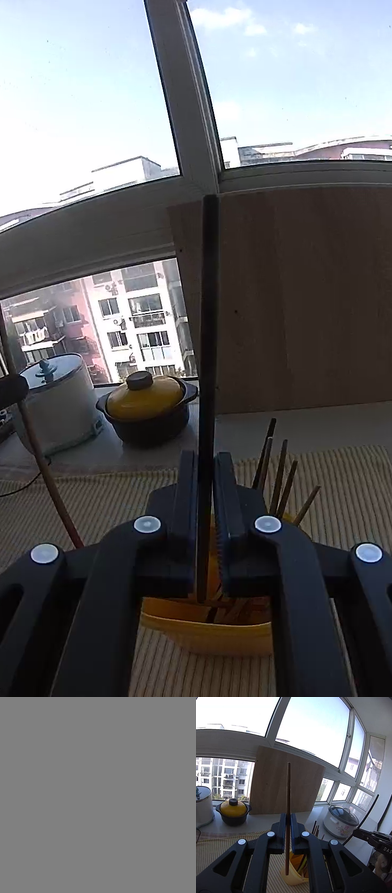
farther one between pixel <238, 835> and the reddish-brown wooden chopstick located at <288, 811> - Pixel <238, 835>
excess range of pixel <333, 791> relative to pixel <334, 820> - 556 millimeters
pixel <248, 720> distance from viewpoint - 338 millimeters
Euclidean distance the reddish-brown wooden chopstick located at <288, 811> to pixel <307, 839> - 55 millimeters
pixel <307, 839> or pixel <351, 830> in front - Pixel <307, 839>
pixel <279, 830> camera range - 84 millimeters
